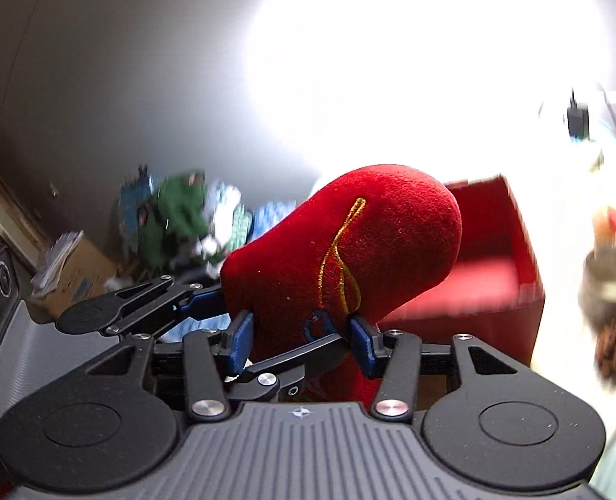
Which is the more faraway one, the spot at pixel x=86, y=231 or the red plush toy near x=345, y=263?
the spot at pixel x=86, y=231

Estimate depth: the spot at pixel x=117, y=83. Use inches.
30.2 in

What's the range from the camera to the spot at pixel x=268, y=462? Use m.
0.045 m

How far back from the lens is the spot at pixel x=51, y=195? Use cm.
136.9 cm

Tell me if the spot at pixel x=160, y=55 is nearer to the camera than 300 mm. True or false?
false

